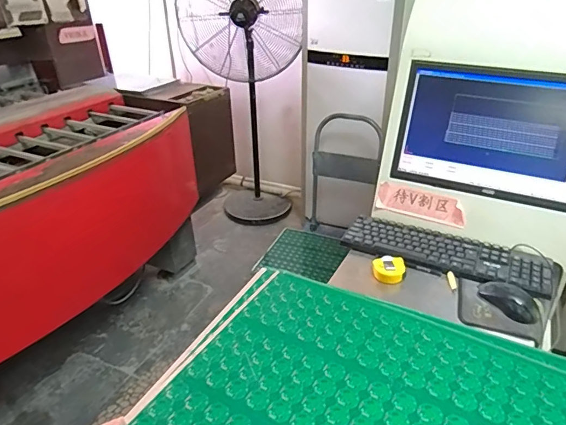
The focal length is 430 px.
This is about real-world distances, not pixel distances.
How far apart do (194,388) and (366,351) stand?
0.245 m

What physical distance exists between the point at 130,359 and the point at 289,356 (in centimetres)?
141.8

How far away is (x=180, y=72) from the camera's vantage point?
8.760ft

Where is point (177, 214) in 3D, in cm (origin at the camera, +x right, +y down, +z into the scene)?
(-42.8, 1.0, 178.0)

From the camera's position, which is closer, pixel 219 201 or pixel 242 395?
pixel 242 395

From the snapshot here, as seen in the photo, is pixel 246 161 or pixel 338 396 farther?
pixel 246 161

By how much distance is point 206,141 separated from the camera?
198.6cm

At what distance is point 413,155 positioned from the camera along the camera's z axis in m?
0.981

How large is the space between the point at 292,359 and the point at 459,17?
0.755m

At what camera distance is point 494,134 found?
2.953 ft

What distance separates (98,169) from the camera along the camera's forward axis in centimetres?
132.9

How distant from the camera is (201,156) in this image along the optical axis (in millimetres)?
2015

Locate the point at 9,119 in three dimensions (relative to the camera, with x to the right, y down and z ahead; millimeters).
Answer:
(-953, -324, 1557)

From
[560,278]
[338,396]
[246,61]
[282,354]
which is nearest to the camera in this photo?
[338,396]

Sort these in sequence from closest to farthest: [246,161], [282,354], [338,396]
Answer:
[338,396] → [282,354] → [246,161]

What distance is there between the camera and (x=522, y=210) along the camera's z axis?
88.9 centimetres

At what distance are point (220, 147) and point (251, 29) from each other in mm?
693

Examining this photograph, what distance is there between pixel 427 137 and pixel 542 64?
0.869 feet

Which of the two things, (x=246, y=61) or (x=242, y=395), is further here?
(x=246, y=61)

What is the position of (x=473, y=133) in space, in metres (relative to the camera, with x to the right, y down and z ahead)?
(0.413, -0.170, 0.914)

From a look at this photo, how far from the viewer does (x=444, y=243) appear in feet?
3.031

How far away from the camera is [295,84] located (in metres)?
2.349

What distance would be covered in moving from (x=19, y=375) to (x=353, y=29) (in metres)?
2.048
